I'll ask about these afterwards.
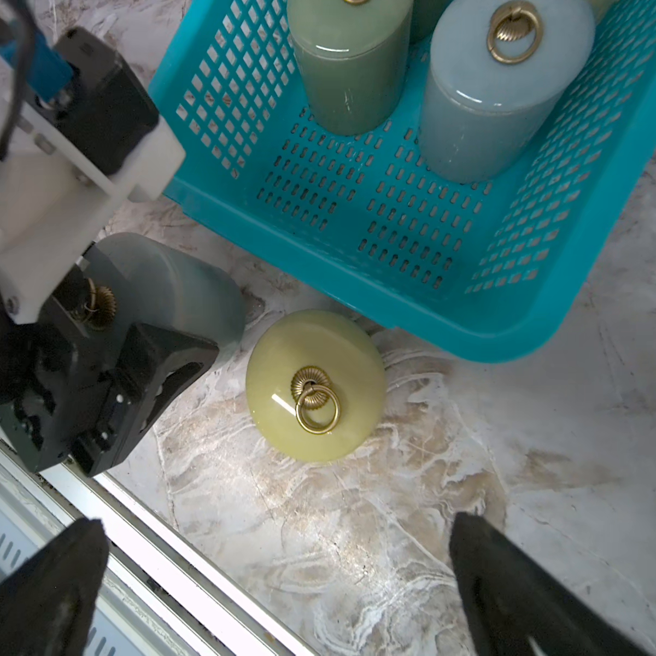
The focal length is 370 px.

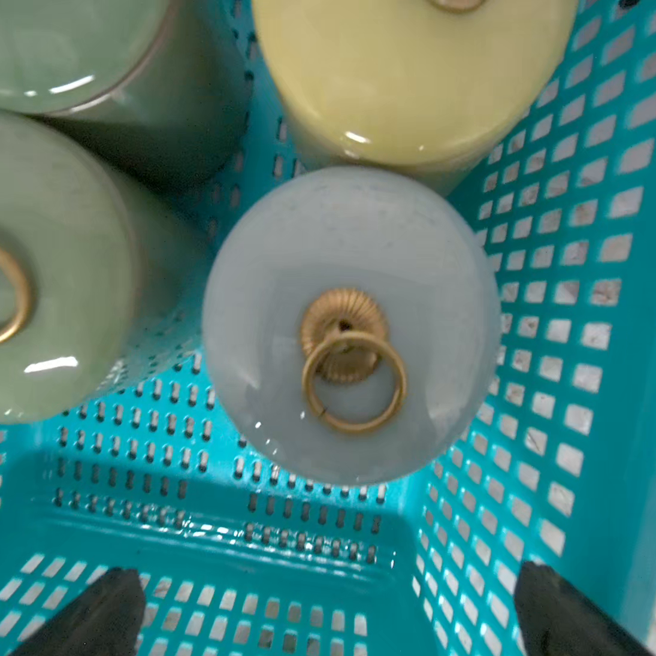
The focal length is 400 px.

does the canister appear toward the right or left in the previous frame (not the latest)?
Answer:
right
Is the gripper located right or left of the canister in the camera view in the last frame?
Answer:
right
